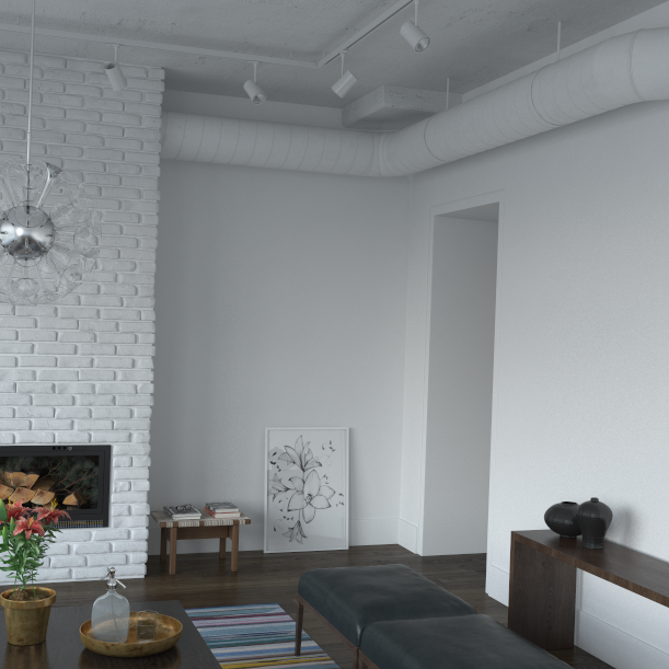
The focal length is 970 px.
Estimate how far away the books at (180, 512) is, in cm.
643.8
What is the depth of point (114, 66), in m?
5.296
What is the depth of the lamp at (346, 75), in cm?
533.1
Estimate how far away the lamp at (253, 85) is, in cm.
559.8
